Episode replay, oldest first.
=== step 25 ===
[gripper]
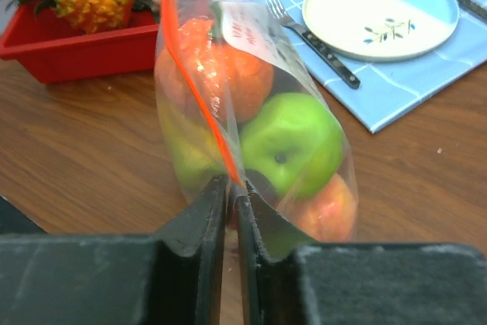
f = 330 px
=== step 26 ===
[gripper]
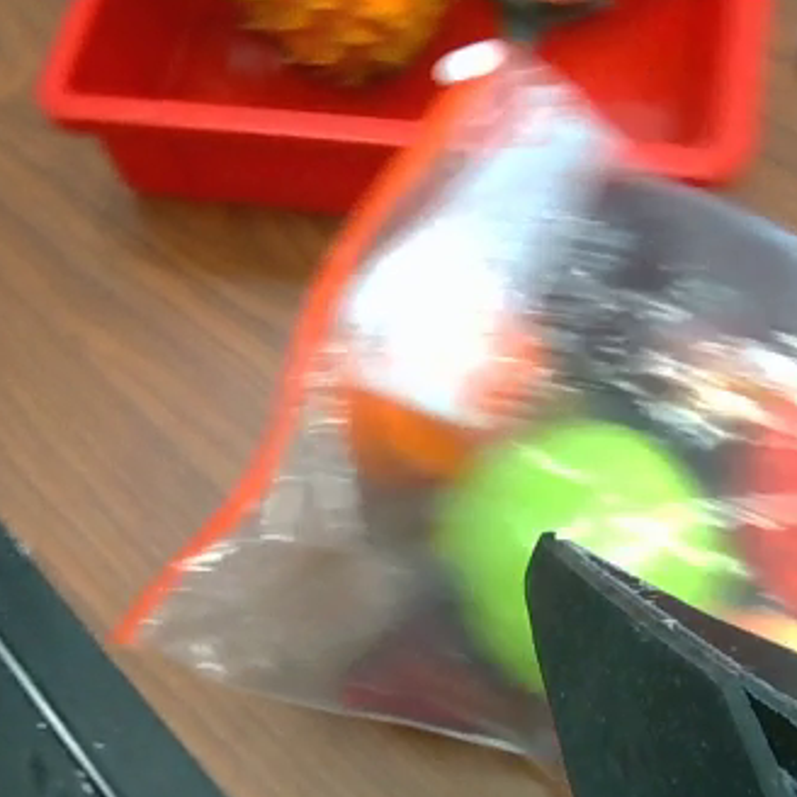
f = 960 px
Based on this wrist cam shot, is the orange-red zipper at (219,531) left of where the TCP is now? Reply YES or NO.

YES

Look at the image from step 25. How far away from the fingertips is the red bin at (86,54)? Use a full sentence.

The gap from the gripper tips to the red bin at (86,54) is around 14.7 in.

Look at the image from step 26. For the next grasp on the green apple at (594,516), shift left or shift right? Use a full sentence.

To bring the tool in line with the green apple at (594,516), nudge it right.

